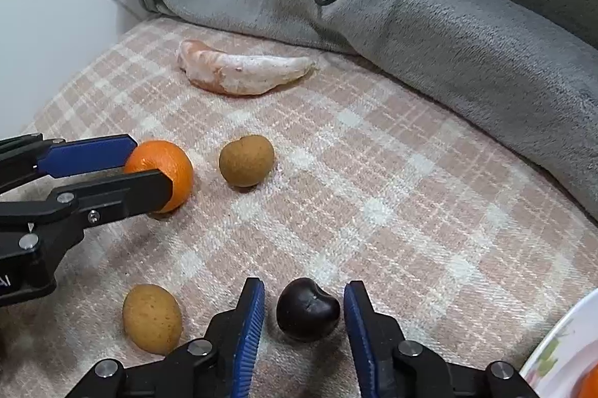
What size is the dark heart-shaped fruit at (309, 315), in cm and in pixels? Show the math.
Actual span ≈ 2.4 cm
Edges: (281, 293), (331, 332)
Span in pixels = √((331 − 281)² + (332 − 293)²) = 63 px
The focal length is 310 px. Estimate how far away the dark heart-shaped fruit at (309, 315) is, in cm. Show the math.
Distance from the camera = focal length × actual span / span in pixels = 310 × 2.4 / 63 = 11.8 cm
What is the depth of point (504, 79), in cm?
13.0
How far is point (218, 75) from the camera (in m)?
0.178
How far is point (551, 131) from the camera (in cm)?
12.6
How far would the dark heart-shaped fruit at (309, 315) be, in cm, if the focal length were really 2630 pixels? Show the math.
Distance from the camera = focal length × actual span / span in pixels = 2630 × 2.4 / 63 = 100.2 cm
